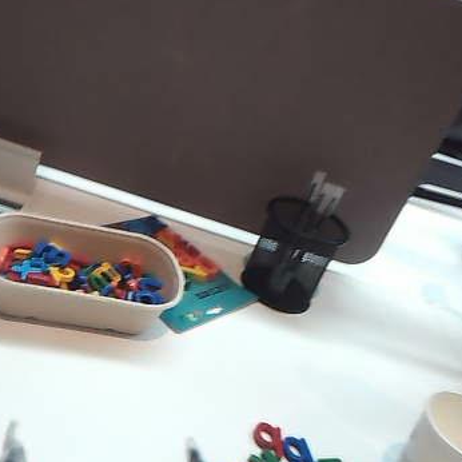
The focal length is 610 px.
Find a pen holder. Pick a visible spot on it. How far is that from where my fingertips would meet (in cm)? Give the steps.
Where the fingertips would meet: pixel (101, 456), depth ≈ 9.6 cm
Pen holder: pixel (294, 249), depth ≈ 62.9 cm
Ahead = object depth - fingertip depth = 62.9 - 9.6 = 53.3 cm
Right of the fingertips ≈ 15.0 cm
Down from the fingertips ≈ -0.7 cm
Total distance = √(ahead² + right² + down²) = √(53.3² + 15.0² + (-0.7)²) = 55.4 cm
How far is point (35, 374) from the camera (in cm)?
47.8
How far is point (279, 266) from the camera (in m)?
0.644
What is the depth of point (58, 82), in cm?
68.3
